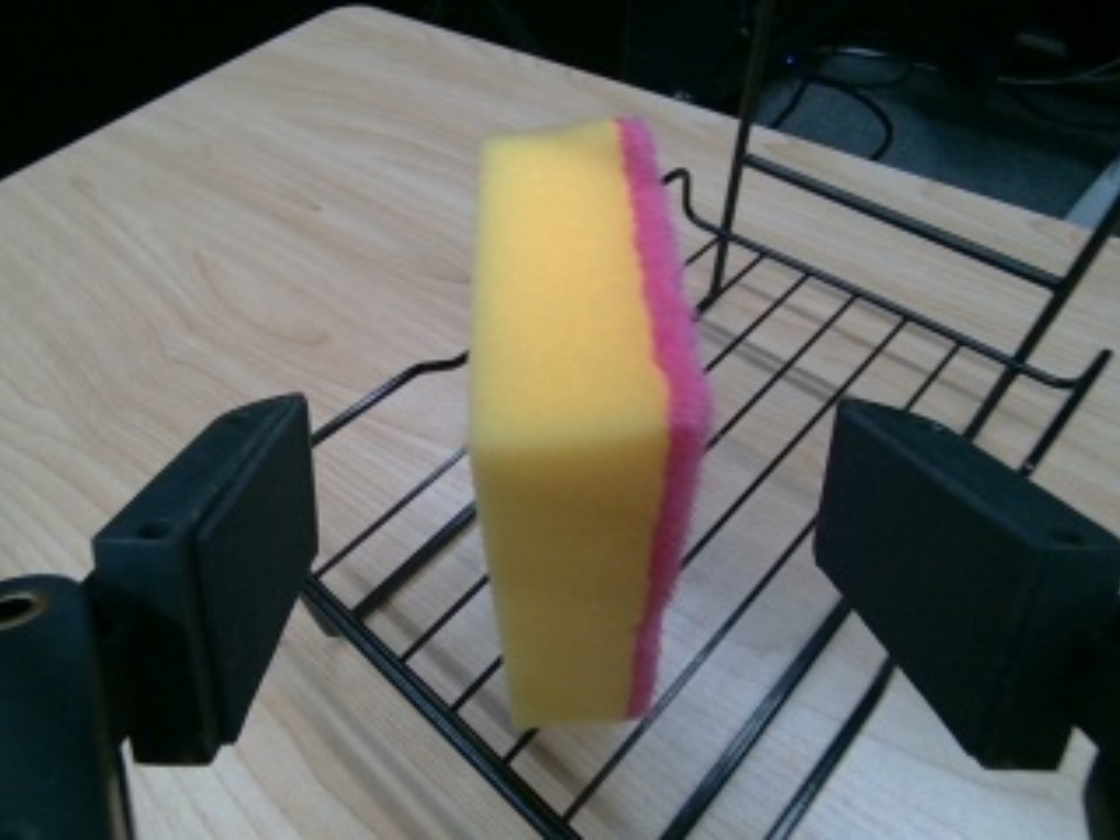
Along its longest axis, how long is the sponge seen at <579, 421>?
11.9cm or so.

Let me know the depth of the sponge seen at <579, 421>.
I'd say 9.0cm.

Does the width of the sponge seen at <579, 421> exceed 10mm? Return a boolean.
True

